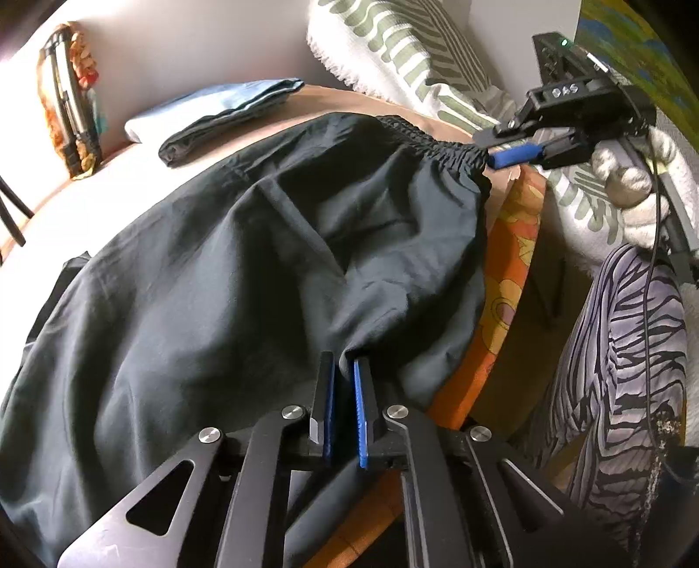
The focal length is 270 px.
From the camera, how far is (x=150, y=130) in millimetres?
224

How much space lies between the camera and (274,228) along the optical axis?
0.470 ft

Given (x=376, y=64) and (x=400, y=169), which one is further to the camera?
(x=376, y=64)

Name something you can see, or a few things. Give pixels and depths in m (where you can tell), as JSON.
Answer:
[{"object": "green-patterned throw", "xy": [415, 52]}, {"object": "pants", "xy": [271, 271], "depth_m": 0.130}]

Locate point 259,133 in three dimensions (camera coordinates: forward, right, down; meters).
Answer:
(0.268, -0.100, -0.184)

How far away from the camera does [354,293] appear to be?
13.1 centimetres

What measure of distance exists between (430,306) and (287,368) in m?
0.07

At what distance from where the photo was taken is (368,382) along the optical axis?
0.292ft

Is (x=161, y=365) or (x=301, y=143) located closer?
(x=161, y=365)

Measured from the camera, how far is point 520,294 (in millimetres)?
157

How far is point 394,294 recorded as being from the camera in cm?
12.2

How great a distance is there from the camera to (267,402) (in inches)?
4.08

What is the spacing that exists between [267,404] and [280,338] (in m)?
0.03

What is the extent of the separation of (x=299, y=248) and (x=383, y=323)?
63 mm

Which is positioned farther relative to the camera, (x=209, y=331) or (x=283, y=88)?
(x=283, y=88)

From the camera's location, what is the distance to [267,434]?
0.06 metres

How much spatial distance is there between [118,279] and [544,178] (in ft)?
1.72

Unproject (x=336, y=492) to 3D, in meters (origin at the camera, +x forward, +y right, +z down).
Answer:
(0.077, -0.003, 0.075)
